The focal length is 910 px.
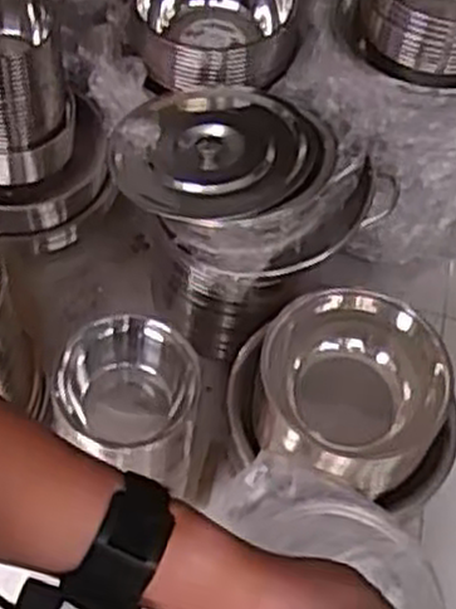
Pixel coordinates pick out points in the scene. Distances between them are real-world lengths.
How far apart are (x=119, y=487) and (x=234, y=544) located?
2.64 inches

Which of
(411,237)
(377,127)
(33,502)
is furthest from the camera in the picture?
(411,237)

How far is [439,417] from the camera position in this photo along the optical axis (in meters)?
1.21

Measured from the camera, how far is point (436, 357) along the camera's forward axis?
115.4 cm

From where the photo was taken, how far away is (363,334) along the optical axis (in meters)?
1.25

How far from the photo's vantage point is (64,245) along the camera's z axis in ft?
5.27

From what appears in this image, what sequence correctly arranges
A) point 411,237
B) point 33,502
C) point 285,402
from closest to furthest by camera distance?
point 33,502 < point 285,402 < point 411,237

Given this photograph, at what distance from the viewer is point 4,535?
0.47 meters

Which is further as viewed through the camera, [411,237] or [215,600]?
[411,237]

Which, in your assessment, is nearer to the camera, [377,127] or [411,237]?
[377,127]

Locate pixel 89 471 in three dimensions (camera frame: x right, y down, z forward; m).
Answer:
(-0.073, 0.086, 0.483)

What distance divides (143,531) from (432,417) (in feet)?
2.59

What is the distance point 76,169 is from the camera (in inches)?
59.77

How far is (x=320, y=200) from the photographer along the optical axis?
119.6cm

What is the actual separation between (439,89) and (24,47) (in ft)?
2.11

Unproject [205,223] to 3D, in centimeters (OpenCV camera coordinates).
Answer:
(-3.0, -10.8, 119.5)

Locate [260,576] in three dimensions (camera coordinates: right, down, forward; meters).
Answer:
(0.016, 0.138, 0.485)

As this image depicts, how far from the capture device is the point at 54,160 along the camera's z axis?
5.384 ft

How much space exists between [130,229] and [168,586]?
48.52 inches

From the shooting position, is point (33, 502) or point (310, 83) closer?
point (33, 502)

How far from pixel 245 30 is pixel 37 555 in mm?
1192

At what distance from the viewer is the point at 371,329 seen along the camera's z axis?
4.080 ft

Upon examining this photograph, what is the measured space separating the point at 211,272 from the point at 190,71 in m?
0.34
